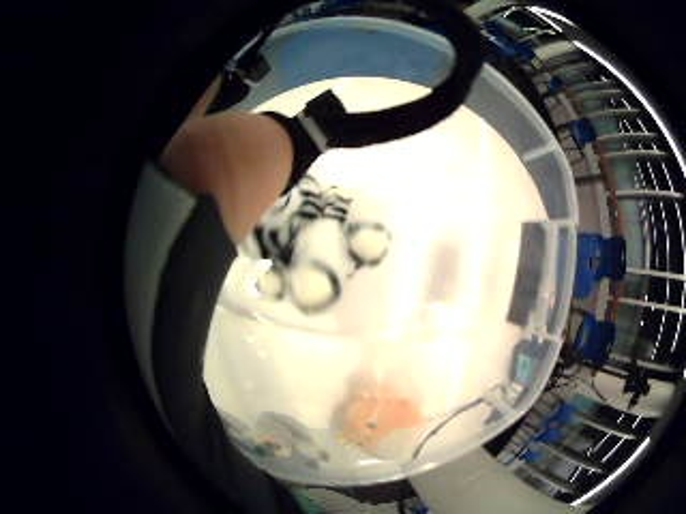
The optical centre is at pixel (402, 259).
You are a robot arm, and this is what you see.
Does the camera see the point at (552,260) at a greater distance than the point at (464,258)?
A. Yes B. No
B
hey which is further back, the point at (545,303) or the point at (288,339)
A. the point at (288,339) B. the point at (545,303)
A
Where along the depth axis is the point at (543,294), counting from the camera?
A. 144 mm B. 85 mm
A
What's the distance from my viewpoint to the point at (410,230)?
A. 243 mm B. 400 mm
A
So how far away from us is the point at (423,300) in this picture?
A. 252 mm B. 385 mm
A
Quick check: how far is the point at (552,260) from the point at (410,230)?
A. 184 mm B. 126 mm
A
